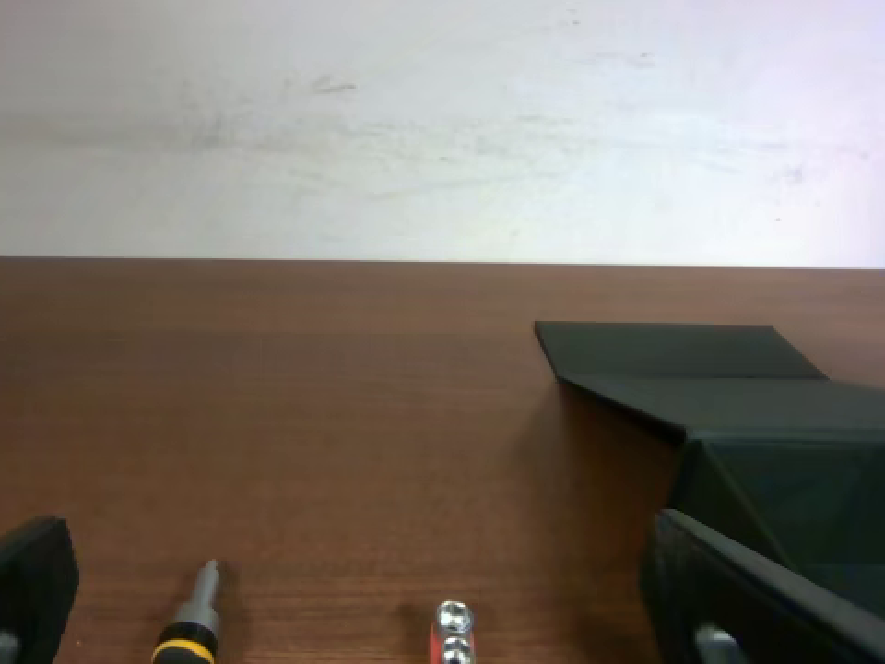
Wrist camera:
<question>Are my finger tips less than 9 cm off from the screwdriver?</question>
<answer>Nope</answer>
